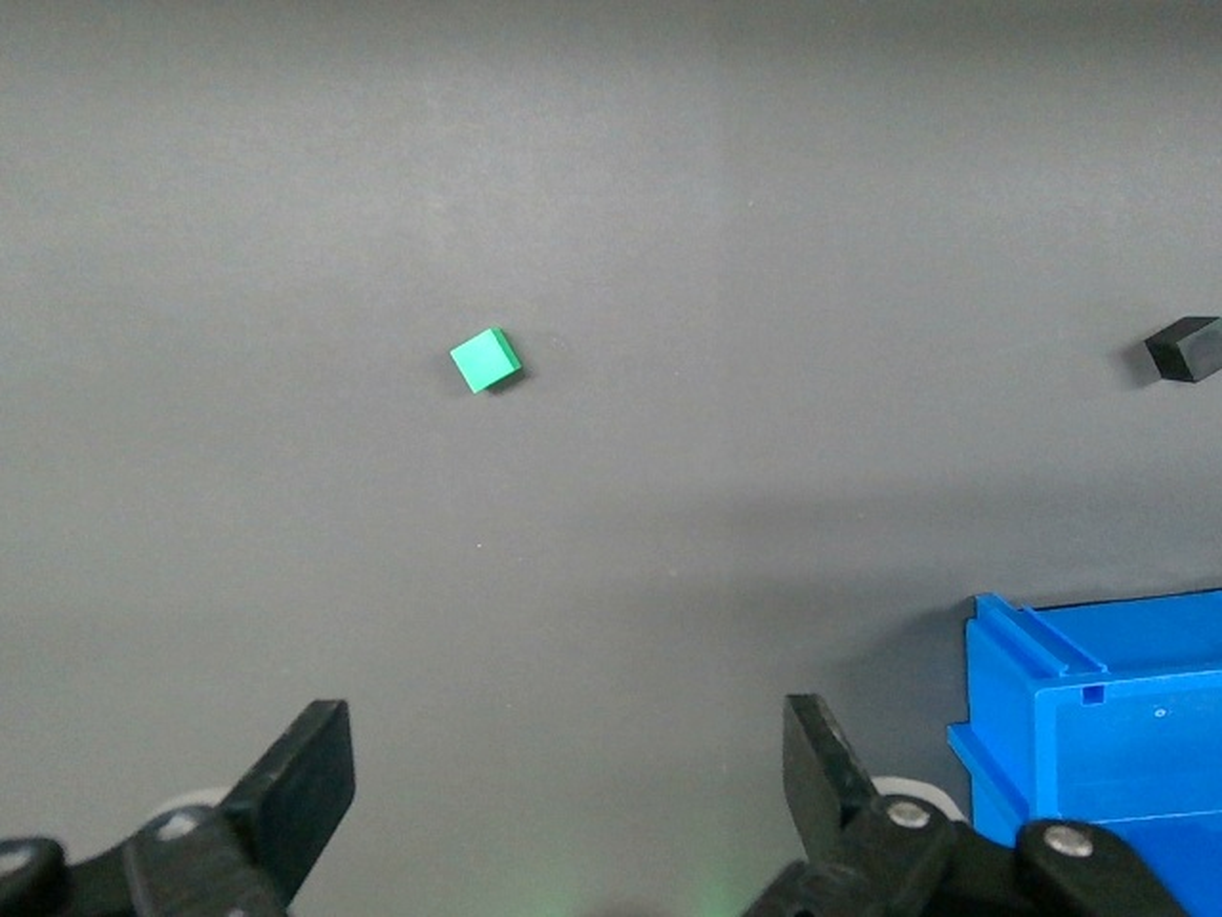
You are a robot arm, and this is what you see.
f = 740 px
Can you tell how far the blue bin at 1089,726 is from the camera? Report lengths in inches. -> around 24.4 in
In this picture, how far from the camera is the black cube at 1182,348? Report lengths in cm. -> around 53.0 cm
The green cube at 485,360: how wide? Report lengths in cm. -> around 4.5 cm
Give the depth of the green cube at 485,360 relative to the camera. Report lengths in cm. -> around 55.0 cm
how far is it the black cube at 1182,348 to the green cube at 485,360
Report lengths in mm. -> around 507 mm
